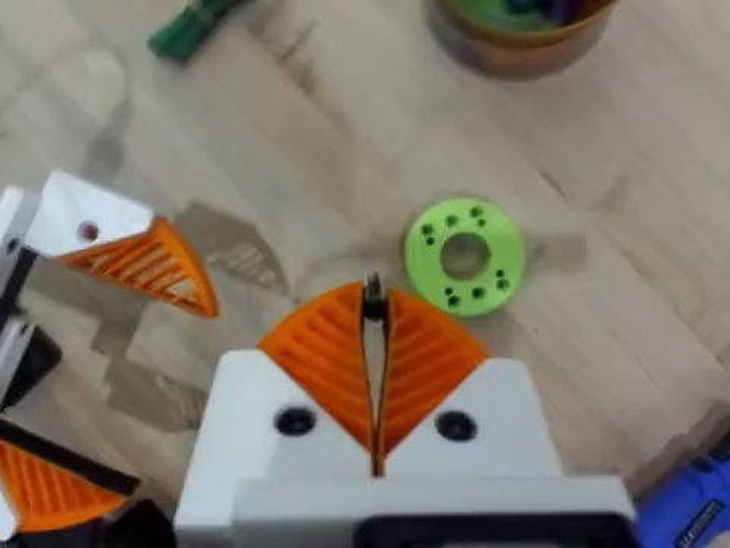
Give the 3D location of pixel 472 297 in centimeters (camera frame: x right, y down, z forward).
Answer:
(8.2, 1.8, 42.5)

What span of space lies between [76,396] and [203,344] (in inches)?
4.49

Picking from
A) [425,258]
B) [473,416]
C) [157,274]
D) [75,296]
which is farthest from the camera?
[75,296]

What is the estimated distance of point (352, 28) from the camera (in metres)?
0.418

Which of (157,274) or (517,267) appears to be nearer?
(157,274)

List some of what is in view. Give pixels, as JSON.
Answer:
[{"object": "thin dark screw", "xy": [371, 294]}, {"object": "lime ring", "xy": [463, 258]}]

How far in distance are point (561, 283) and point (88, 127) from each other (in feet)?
1.272

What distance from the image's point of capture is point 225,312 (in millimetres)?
441

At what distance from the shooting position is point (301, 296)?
43.8 cm

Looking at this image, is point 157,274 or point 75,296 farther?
point 75,296

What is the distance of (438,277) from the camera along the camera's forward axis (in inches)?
16.27

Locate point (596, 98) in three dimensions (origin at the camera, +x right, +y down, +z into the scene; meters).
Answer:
(0.174, -0.132, 0.417)

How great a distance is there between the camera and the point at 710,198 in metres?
0.421

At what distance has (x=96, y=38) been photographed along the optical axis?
0.424 m

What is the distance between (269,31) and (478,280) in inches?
9.68

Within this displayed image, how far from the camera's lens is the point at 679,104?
41.5 centimetres

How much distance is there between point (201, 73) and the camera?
425 millimetres

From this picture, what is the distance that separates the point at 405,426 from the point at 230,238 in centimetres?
31.6
